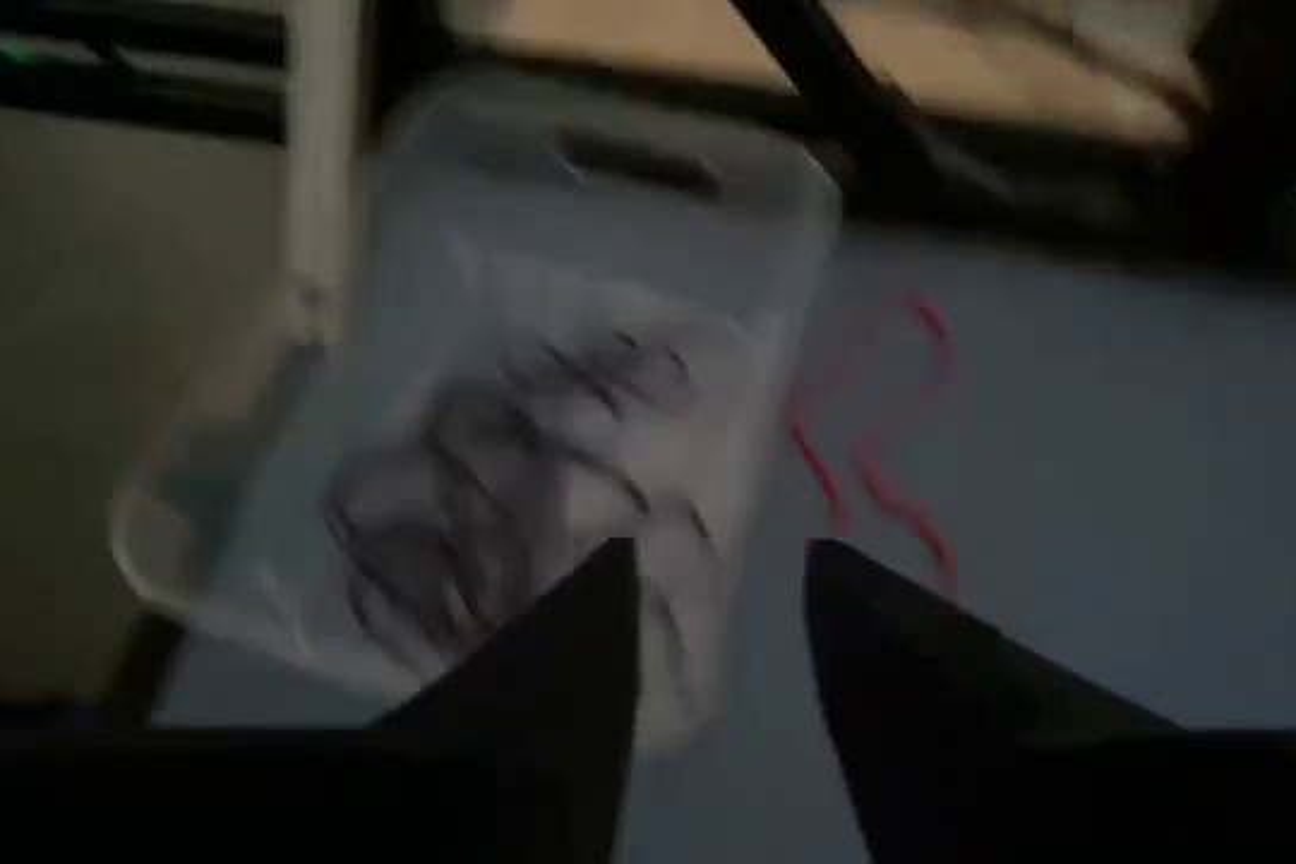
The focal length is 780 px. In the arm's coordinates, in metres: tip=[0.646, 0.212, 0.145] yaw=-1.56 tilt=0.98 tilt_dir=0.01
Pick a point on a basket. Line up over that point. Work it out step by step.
Basket: pixel (483, 286)
Going straight down, the gripper lands at: (688, 786)
Error right in the image ≈ -0.080 m
Error up in the image ≈ 0.183 m
Image right, in the arm's axes = (cos(yaw), sin(yaw)) = (cos(-1.56), sin(-1.56)) = (0.011, -1.000)
Image up, in the arm's axes = (-sin(yaw), cos(yaw)) = (1.000, 0.011)
Move = error right × image right + error up × image up = -0.080 × (0.011, -1.000) + 0.183 × (1.000, 0.011) = (0.182, 0.082) m
New position = tip + move = (0.646, 0.212) + (0.182, 0.082) = (0.828, 0.294) m
Distance to move = √(0.182² + 0.082²) = 0.200 m
Lined up already (within 0.02 m)? 0.200 ≥ 0.02, so no
